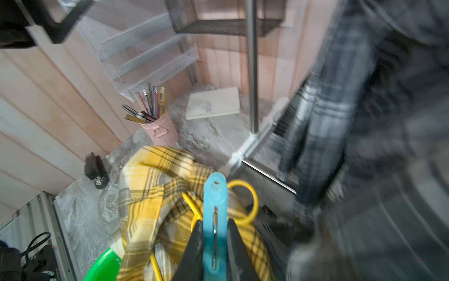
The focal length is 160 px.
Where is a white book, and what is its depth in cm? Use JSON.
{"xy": [219, 102], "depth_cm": 63.8}
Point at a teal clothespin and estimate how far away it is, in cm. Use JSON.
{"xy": [214, 213], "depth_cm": 7.5}
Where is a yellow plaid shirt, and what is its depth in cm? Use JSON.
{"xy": [161, 173], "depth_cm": 30.0}
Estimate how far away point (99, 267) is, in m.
0.267
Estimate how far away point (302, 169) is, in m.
0.244
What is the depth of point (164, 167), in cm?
33.2
